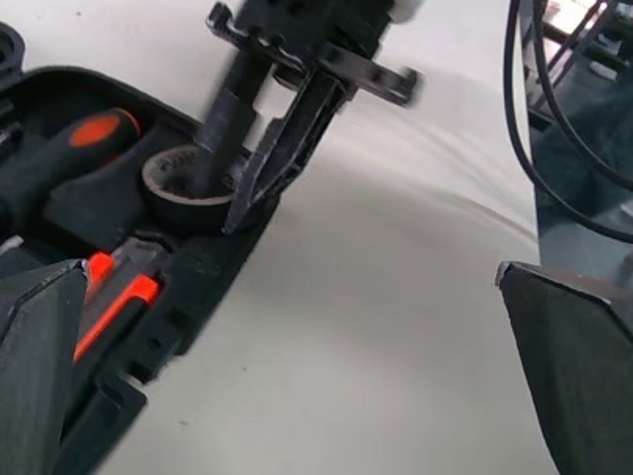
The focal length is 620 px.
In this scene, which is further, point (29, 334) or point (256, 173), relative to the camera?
point (256, 173)

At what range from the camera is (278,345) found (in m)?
0.246

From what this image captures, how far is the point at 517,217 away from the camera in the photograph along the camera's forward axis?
0.366 metres

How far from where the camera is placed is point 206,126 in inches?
10.17

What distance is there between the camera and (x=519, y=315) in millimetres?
102

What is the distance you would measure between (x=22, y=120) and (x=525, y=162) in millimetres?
288

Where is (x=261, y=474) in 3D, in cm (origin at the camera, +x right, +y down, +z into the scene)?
(-1.8, 7.9, 20.6)

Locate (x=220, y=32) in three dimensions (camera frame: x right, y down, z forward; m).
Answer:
(-0.037, -0.078, 0.236)

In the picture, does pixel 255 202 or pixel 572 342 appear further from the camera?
pixel 255 202

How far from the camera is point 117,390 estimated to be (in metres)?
0.190

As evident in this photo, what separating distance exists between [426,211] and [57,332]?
10.85 inches

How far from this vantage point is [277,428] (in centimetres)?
22.0

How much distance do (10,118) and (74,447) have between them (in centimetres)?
16.4

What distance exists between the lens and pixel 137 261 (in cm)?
23.5

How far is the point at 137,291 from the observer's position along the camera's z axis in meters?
0.223

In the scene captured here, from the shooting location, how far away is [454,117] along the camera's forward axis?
0.427m

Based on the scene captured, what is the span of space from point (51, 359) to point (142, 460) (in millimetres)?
126

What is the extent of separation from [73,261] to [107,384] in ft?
0.351

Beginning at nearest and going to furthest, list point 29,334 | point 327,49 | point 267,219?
point 29,334 → point 327,49 → point 267,219

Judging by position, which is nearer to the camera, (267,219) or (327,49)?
(327,49)

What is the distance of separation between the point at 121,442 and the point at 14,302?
5.47 inches

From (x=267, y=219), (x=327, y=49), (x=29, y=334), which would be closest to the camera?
(x=29, y=334)

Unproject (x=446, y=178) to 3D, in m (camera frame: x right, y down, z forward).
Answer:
(0.075, -0.034, 0.373)
